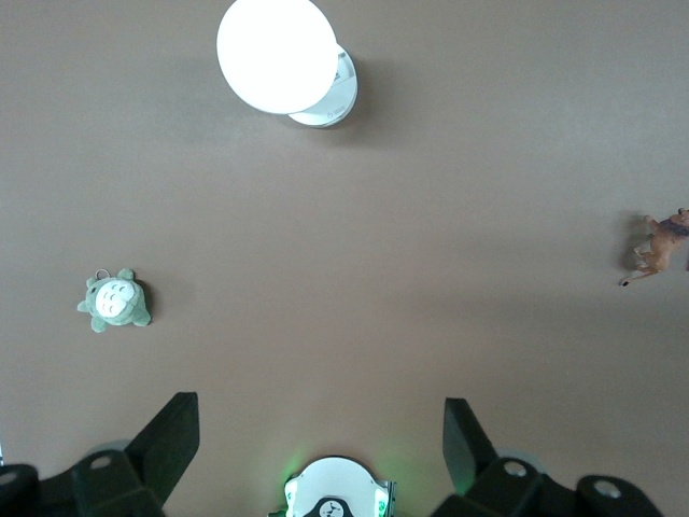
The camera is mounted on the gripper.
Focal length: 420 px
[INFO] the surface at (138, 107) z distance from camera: 639 millimetres
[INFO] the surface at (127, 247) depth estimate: 691 millimetres
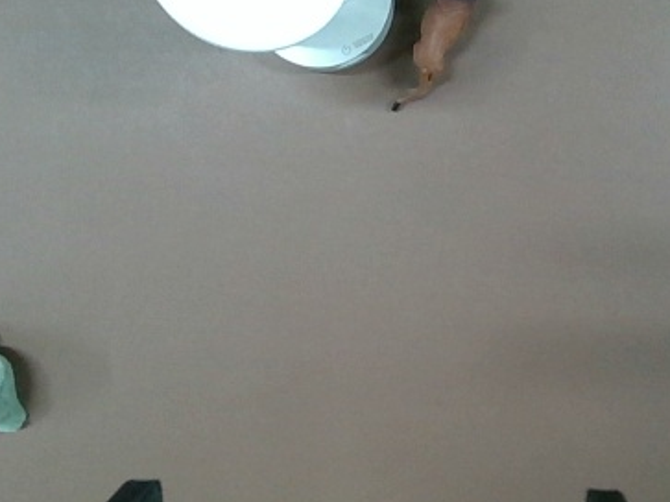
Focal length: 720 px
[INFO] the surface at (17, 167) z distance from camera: 668 millimetres
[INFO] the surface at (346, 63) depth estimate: 579 millimetres
